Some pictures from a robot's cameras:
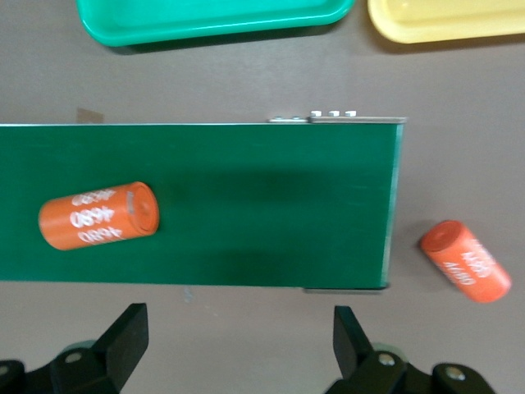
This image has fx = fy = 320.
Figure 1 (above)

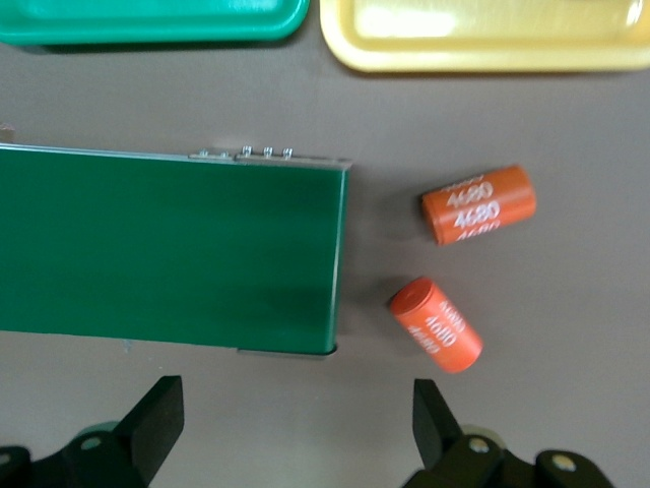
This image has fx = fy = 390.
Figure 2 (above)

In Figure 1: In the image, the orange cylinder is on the left.
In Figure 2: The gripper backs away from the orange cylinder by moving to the left.
